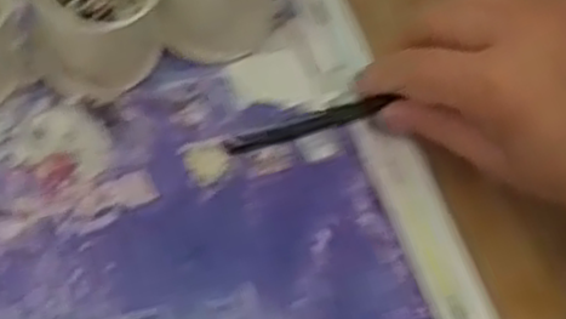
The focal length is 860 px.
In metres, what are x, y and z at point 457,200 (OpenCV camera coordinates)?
(0.070, 0.016, 0.378)

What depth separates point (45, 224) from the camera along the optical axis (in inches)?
13.44

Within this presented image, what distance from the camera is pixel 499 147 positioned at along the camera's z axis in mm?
337

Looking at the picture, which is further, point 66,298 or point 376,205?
point 376,205

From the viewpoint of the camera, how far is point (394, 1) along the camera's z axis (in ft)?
1.380

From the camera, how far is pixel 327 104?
389 millimetres

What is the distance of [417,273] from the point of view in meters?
0.368

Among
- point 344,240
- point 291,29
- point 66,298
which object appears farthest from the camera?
point 291,29

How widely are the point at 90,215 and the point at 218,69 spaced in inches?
3.53

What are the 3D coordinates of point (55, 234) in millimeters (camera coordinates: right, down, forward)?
(-91, 31, 340)

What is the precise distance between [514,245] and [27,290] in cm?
19.6

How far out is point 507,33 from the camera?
33.1 cm

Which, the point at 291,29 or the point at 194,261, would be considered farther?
the point at 291,29

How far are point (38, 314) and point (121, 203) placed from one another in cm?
5.6

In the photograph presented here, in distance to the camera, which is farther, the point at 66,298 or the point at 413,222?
the point at 413,222

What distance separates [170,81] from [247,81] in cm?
3.5

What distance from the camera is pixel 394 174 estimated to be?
0.380 meters

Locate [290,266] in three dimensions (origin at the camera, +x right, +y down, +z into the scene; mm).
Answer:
(2, 42, 358)

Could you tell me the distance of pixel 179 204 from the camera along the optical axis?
14.09 inches

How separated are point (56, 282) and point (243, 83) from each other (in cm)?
12.1

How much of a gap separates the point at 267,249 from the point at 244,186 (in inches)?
1.10

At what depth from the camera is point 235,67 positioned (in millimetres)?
389

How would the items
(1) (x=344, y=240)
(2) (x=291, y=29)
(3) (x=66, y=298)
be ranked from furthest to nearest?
(2) (x=291, y=29), (1) (x=344, y=240), (3) (x=66, y=298)
